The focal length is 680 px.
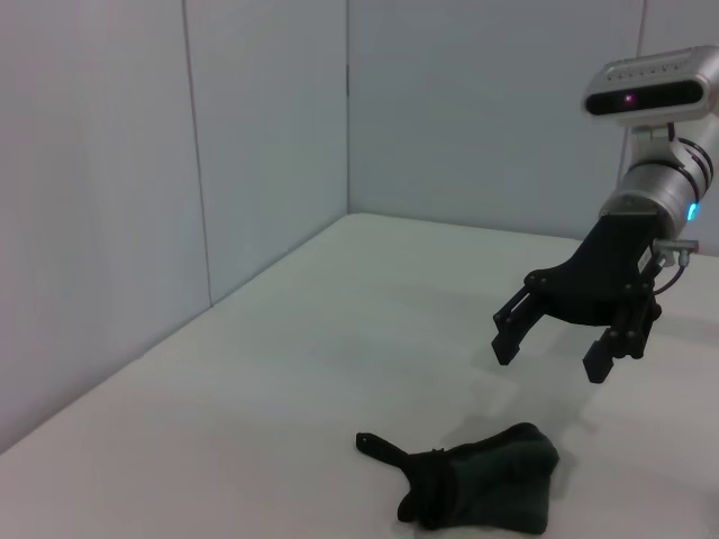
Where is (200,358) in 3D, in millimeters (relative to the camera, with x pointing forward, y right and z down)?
(674, -149, 85)

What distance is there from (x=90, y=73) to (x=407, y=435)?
15.42 inches

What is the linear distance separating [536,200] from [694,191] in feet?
1.549

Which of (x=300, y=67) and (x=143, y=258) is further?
(x=300, y=67)

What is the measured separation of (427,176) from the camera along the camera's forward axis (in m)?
1.043

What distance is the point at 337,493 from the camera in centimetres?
49.1

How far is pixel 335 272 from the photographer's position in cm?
88.0

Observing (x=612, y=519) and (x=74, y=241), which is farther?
(x=74, y=241)

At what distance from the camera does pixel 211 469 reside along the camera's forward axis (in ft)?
1.698

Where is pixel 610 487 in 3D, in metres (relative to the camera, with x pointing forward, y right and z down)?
(0.498, 0.186, 0.155)

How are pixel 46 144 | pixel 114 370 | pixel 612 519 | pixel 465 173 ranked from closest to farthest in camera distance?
pixel 612 519
pixel 46 144
pixel 114 370
pixel 465 173

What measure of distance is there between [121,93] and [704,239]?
2.511 feet

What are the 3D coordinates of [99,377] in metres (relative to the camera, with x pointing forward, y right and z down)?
(0.638, -0.234, 0.098)

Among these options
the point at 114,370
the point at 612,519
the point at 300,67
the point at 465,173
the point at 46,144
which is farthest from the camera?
the point at 465,173

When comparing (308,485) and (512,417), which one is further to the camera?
(512,417)

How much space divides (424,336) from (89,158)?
1.197 feet

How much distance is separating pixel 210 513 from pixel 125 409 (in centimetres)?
16.2

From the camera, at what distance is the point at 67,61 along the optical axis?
54.0 centimetres

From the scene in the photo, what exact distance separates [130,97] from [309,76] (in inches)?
13.86

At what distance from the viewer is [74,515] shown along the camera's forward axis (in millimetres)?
473

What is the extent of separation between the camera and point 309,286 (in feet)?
2.738

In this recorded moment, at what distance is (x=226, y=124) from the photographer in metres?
0.753

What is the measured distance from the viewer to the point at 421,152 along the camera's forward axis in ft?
3.384
